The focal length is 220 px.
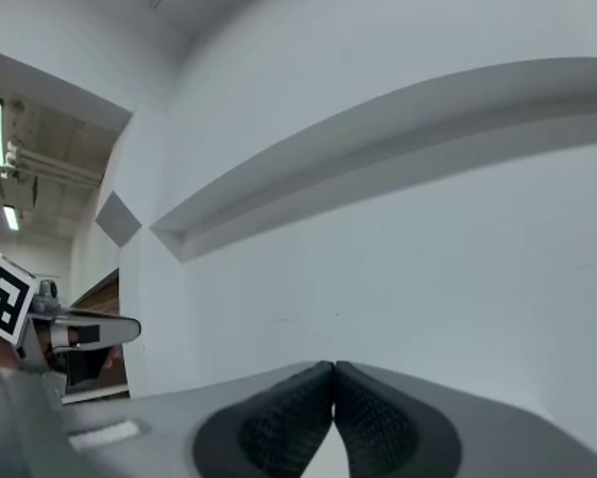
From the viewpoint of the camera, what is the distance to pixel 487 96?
361 mm

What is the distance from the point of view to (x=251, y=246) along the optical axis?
2.496ft

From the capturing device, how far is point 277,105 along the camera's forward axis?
57.5cm

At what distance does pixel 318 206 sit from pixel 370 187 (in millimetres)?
162

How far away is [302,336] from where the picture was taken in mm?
588

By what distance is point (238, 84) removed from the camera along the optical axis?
0.731m

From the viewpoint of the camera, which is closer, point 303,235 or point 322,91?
point 322,91

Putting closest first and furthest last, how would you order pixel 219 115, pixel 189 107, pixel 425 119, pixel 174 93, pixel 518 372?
pixel 518 372, pixel 425 119, pixel 219 115, pixel 189 107, pixel 174 93

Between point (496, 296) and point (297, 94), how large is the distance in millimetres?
695

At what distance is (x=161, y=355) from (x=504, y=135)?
1395 mm

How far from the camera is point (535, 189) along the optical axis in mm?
325

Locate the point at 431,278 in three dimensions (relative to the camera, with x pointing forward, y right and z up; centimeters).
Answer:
(43.3, 29.9, -8.9)

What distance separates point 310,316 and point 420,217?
39.2 centimetres

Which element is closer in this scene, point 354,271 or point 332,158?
point 354,271

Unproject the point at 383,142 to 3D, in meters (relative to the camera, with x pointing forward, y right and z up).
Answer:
(0.560, 0.230, 0.276)

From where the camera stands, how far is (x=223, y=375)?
74.0cm

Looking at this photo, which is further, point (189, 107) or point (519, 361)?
point (189, 107)

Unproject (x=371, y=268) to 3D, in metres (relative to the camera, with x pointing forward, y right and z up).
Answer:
(0.517, 0.180, -0.074)

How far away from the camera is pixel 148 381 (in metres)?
0.721

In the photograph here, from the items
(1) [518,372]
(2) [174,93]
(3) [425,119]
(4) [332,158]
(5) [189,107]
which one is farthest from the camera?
(2) [174,93]

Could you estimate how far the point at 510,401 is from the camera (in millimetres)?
267

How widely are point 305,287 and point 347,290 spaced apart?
128 millimetres

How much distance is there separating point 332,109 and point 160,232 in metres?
0.913
